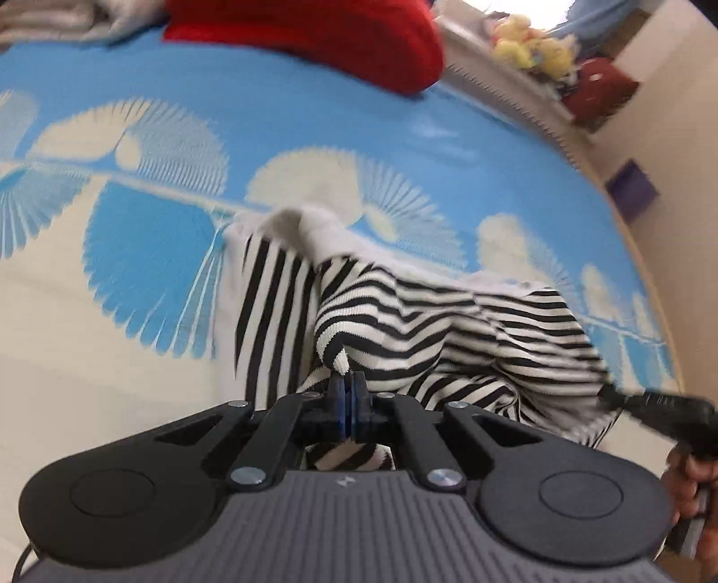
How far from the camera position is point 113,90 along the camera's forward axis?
1.071 feet

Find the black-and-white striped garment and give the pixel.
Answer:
(426, 323)

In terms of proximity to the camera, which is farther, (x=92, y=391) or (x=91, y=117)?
(x=91, y=117)

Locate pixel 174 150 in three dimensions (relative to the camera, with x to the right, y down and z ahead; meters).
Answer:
(-0.201, -0.171, 0.320)

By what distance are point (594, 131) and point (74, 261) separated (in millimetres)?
1760

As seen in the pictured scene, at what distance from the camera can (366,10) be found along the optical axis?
438mm

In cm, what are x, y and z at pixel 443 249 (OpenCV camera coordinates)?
(11.6, -6.1, 40.3)

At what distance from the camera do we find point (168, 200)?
0.288 m

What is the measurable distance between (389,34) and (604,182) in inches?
39.92

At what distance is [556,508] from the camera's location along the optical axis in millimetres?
44

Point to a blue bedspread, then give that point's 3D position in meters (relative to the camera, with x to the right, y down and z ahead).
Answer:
(292, 117), at (-0.082, -0.259, 0.424)

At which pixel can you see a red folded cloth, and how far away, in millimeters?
[313,35], 495 millimeters

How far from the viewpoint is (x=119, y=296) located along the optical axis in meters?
0.230

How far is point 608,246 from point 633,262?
19.3 centimetres

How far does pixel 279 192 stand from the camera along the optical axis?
1.138 ft

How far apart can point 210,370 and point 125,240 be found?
14.6 cm

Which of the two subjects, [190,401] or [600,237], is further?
[600,237]

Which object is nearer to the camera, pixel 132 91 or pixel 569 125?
pixel 132 91

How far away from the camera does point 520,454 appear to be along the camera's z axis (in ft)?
0.206

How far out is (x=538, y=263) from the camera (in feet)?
1.591
